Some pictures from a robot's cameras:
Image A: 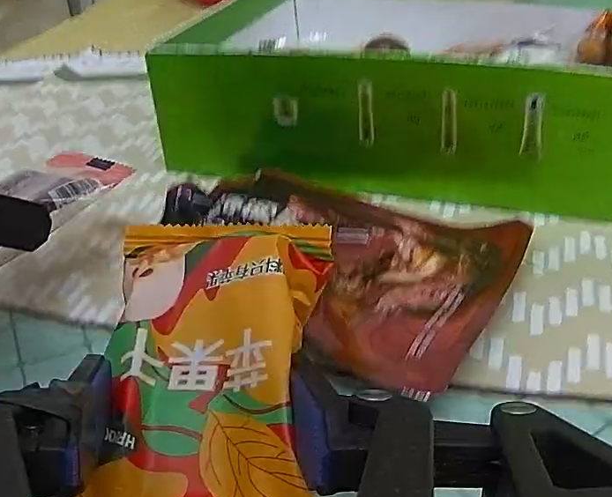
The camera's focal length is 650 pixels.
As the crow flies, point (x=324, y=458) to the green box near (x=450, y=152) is 20.8 centimetres.
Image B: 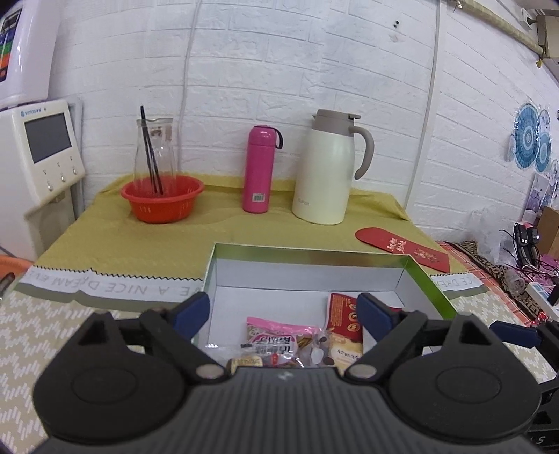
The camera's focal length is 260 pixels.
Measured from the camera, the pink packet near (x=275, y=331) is 25.0 centimetres away.
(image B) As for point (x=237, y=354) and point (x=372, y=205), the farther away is point (x=372, y=205).
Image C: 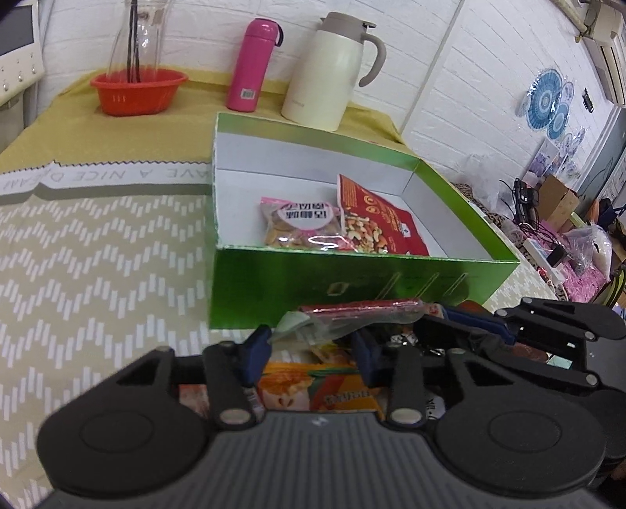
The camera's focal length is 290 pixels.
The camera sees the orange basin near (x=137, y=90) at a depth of 32.2 centimetres.
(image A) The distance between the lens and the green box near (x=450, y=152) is 28.1 centimetres.
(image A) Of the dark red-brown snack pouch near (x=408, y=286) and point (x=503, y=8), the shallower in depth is the dark red-brown snack pouch near (x=408, y=286).
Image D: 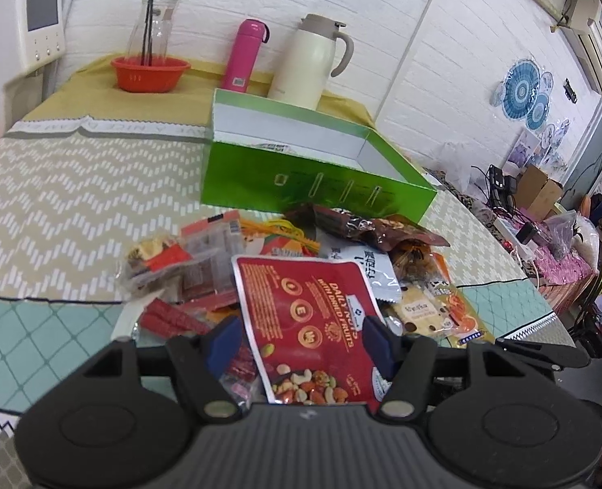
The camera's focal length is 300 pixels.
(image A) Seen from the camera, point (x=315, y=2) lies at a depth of 47.3 centimetres.
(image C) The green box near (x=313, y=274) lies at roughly 15.9 centimetres from the camera.
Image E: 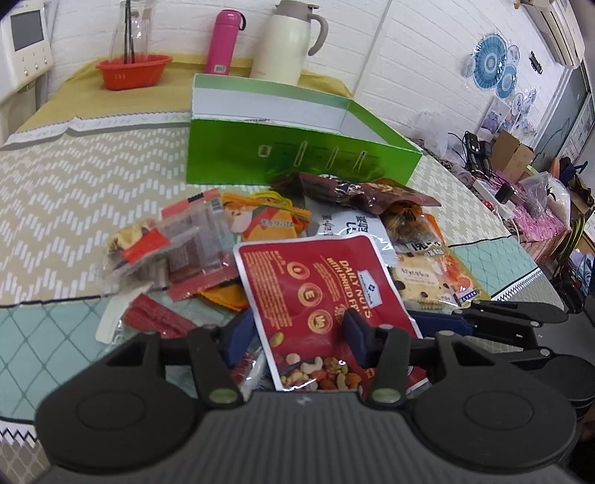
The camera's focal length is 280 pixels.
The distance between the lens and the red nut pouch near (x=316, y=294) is 16.6 centimetres.
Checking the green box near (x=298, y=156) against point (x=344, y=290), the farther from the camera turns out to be the green box near (x=298, y=156).
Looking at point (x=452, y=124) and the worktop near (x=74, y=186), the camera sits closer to the worktop near (x=74, y=186).
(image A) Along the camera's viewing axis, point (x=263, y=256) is 15.1 centimetres out.
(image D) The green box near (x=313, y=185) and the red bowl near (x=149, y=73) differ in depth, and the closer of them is the green box.
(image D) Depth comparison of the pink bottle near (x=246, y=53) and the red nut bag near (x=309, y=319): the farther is the pink bottle.
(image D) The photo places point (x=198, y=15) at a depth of 55.1 centimetres.
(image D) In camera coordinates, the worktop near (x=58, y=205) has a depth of 21.4 centimetres.
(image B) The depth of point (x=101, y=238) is 39.6 centimetres.
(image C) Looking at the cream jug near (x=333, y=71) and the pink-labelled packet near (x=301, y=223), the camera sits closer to the pink-labelled packet.
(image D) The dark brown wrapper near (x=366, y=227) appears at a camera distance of 26.6 centimetres.
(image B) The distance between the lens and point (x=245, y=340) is 26.9 centimetres.
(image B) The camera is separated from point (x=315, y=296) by 35.5 centimetres.
